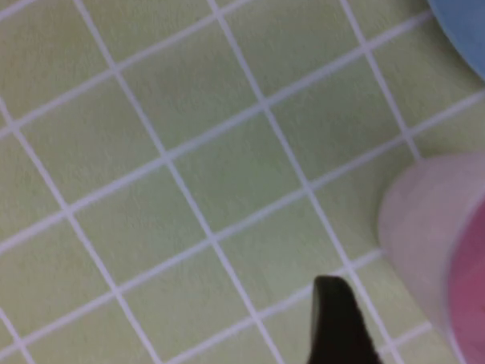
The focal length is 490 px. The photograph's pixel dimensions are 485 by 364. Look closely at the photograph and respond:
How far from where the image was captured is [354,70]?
24.8 centimetres

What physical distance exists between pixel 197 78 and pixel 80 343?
14.7cm

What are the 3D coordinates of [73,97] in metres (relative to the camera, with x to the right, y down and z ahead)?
(-0.083, -0.042, 0.241)

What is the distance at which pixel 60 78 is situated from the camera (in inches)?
9.48

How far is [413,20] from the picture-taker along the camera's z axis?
0.816 ft

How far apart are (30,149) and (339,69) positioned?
159mm

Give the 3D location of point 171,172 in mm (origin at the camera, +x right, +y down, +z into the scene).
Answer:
(-36, -5, 245)

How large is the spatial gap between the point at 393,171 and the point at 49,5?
19.0cm

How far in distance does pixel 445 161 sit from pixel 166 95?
0.14 m

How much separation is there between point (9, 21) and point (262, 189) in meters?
0.15

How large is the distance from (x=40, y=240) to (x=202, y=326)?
92 mm

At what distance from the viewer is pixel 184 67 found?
0.797 feet

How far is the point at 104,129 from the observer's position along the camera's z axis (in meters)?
0.24

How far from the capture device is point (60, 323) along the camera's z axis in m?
0.25

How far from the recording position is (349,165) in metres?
0.25

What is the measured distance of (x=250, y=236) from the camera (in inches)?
9.80

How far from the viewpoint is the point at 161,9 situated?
0.24 meters

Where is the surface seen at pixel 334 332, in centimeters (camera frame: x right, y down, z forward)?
(1.6, 2.7, 8.7)
